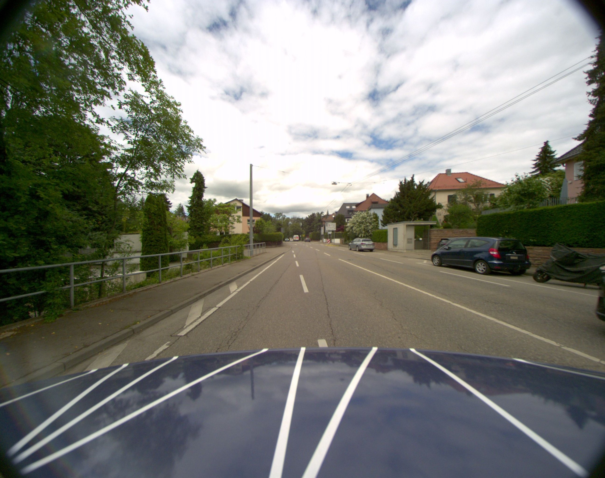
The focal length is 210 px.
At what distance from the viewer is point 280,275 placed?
10.1 metres

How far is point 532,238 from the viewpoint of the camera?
1012cm

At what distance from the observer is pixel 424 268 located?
11315 millimetres

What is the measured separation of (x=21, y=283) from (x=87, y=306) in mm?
1405

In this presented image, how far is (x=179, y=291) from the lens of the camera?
6.70 metres

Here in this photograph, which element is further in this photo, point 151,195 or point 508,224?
point 508,224

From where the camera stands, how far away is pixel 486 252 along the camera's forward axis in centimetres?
864

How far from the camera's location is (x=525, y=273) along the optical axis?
28.1 ft

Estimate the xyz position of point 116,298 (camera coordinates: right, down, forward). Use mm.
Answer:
(-6083, 1849, 6904)

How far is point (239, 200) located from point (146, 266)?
2932cm

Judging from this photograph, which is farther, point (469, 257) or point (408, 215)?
point (408, 215)

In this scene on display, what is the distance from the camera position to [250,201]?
19.5m

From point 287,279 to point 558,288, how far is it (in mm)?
9281

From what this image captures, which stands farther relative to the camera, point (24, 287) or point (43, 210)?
point (24, 287)

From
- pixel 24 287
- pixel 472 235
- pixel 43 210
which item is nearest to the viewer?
pixel 43 210

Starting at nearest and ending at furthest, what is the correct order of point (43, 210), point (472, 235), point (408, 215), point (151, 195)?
point (43, 210) < point (151, 195) < point (472, 235) < point (408, 215)

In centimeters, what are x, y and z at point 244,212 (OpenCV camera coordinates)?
(-1184, -590, 4268)

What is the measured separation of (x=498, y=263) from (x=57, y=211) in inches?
526

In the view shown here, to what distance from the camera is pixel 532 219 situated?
10.0 metres

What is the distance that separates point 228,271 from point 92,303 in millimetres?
5313

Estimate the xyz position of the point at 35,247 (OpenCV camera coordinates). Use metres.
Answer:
(-5.23, 0.12, 4.14)

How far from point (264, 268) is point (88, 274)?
781 centimetres

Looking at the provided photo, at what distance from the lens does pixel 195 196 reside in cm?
2924
